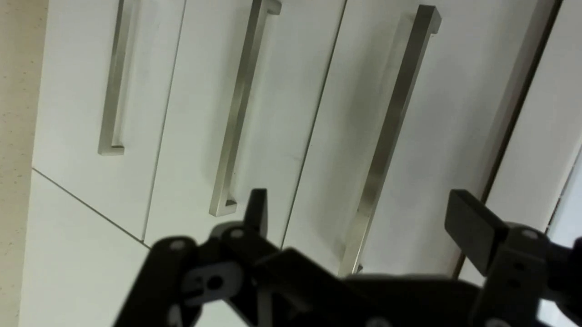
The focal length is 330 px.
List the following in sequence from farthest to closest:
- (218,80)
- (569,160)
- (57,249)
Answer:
(57,249) > (218,80) > (569,160)

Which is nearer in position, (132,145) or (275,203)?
(275,203)

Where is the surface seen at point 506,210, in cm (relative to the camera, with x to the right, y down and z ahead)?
(14.8, 3.1, 23.2)

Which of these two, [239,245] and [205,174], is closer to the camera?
[239,245]

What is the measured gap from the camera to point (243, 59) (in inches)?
13.45

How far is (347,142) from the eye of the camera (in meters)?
0.315

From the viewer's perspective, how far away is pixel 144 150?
0.477 m

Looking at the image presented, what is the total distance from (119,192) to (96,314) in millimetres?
234

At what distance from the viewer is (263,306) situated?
0.098 meters

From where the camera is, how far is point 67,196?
610 mm

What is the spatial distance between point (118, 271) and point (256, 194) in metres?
0.491

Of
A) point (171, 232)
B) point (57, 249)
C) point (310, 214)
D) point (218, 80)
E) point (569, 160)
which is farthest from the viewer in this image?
point (57, 249)

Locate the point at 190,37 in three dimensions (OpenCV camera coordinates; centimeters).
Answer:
(-13.0, -16.1, 42.2)

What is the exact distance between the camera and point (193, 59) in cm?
41.9

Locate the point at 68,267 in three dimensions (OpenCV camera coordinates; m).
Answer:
(-0.416, 0.189, 0.619)

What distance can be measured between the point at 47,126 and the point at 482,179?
73.4 centimetres

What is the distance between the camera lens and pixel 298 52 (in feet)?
1.123

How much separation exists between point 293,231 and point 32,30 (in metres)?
0.750

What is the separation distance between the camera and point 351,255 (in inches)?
11.49

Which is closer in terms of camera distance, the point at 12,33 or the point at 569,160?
the point at 569,160

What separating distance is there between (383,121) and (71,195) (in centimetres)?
57.6

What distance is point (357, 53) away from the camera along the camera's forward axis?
1.010 feet

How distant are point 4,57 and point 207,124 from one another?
0.594 meters
